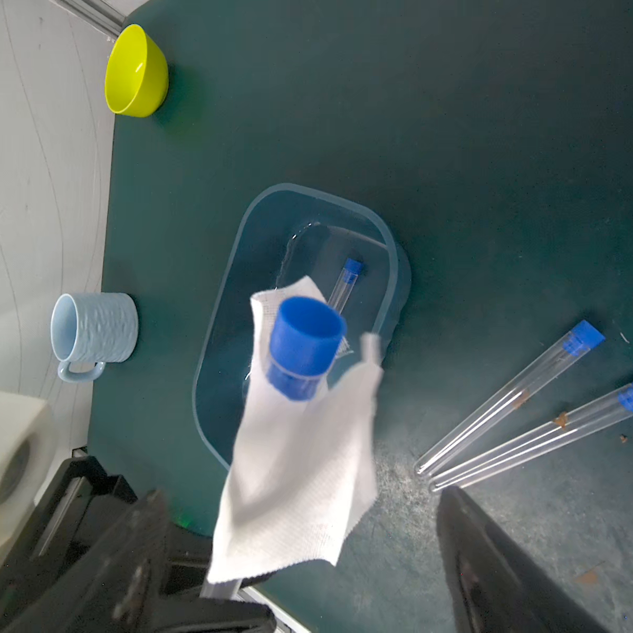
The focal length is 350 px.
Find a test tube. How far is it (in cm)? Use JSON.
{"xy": [576, 344], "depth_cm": 23.1}
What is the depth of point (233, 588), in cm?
13.7
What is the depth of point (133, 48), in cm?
52.7
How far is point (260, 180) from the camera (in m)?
0.413
